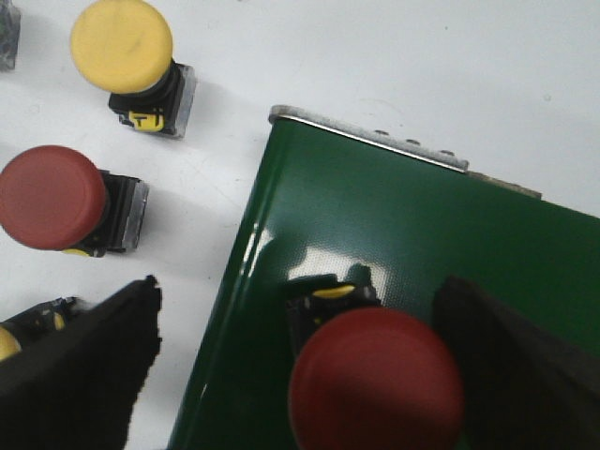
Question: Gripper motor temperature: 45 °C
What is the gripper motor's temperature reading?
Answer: 45 °C

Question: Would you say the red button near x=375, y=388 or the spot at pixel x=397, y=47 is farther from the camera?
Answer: spot at pixel x=397, y=47

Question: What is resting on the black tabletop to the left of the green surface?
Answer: The tabletop there is white, not black.

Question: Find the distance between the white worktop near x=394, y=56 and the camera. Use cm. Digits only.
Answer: 26

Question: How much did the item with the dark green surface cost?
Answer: Can't tell from the photo.

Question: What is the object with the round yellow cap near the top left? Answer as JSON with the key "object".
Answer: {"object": "push button"}

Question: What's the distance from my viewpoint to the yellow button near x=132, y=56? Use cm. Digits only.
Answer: 18

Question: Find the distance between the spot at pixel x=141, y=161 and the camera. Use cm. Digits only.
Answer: 24

